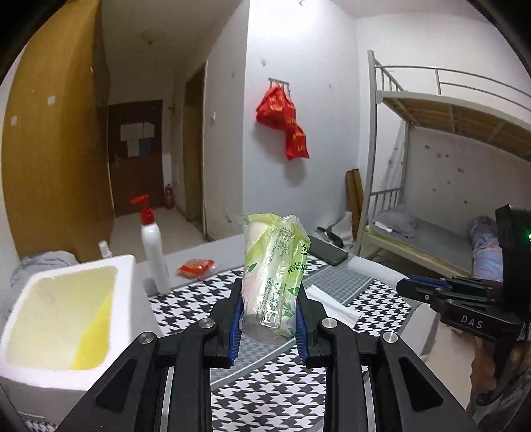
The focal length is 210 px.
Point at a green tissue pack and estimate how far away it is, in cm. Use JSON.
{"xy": [273, 276], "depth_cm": 10.0}
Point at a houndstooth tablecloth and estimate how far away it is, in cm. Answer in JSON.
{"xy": [186, 303], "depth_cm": 35.5}
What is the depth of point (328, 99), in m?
1.651
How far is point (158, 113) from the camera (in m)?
2.823
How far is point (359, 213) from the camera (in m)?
2.280
